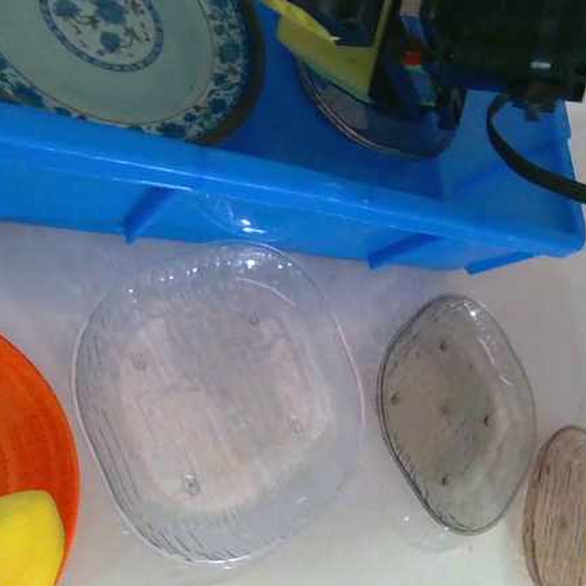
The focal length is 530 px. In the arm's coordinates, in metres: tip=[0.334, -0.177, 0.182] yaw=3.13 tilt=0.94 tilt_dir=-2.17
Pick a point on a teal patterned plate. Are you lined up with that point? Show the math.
Teal patterned plate: pixel (166, 67)
Spot straight below the gripper: (87, 497)
Offset right in the image ≈ 0.008 m
Offset up in the image ≈ 0.200 m
Image right, in the arm's axes = (cos(yaw), sin(yaw)) = (cos(3.13), sin(3.13)) = (-1.000, 0.012)
Image up, in the arm's axes = (-sin(yaw), cos(yaw)) = (-0.012, -1.000)
Move = offset right * image right + offset up * image up = 0.008 * (-1.000, 0.012) + 0.200 * (-0.012, -1.000) = (-0.010, -0.200) m
Goal = tip + move = (0.334, -0.177) + (-0.010, -0.200) = (0.324, -0.377) m
Distance to move = sqrt((-0.010)^2 + (-0.200)^2) = 0.200 m
Lined up (within 0.02 m)? 0.200 >= 0.02, so no
